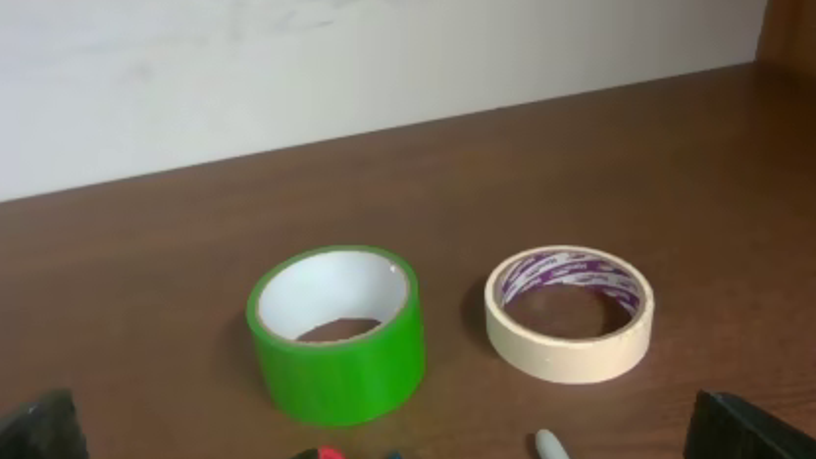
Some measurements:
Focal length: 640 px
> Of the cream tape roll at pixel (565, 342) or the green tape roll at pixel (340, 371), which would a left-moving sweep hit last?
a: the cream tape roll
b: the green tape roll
b: the green tape roll
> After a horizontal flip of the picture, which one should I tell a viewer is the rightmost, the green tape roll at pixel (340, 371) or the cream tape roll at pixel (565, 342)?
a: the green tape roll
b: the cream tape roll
a: the green tape roll
